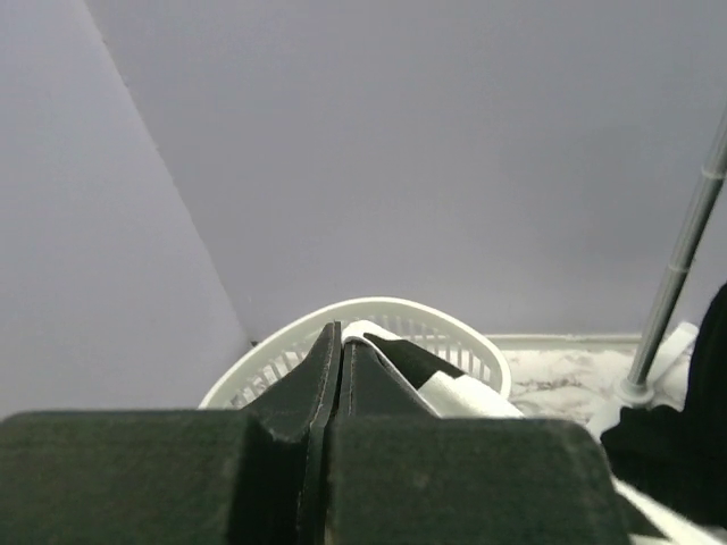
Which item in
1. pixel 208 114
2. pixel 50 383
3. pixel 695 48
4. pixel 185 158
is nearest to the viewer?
pixel 50 383

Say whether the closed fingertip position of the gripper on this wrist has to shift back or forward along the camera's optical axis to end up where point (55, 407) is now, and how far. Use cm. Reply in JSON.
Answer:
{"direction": "forward", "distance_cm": 31.9}

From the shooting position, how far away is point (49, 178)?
1.572ft

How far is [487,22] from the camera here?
20.16 inches

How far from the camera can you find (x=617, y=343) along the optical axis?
0.77 metres

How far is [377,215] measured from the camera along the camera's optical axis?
0.70 metres

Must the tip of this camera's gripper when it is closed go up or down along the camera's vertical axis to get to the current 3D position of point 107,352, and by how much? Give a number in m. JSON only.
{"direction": "down", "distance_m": 0.073}

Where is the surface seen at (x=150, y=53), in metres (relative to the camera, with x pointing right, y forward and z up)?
(-0.284, 0.579, 0.295)

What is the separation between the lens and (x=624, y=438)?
57.5cm

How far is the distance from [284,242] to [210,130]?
0.693 feet

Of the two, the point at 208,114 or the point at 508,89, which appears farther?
the point at 208,114

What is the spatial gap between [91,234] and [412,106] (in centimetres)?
43.4

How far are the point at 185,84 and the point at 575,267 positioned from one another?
0.64 metres

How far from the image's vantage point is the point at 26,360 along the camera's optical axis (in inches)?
17.34

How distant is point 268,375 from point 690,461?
1.840 ft

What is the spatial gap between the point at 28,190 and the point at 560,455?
567 millimetres

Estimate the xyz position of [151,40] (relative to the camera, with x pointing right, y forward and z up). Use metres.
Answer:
(-0.277, 0.568, 0.307)

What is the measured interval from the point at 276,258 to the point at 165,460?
30.10 inches

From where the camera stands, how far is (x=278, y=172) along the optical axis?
67.1 centimetres

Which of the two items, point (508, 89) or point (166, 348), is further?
point (166, 348)

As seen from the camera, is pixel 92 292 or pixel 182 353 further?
pixel 182 353

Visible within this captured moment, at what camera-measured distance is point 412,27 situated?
1.725 ft

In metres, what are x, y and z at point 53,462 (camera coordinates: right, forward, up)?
(-0.022, 0.032, -0.013)

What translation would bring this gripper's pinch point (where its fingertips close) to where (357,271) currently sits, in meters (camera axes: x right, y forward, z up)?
(-0.010, 0.628, 0.029)

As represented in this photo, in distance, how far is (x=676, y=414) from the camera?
57.2cm

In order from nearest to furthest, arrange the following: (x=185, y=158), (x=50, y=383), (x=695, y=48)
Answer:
(x=50, y=383) → (x=695, y=48) → (x=185, y=158)

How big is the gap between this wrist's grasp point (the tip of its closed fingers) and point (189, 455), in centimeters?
11.8
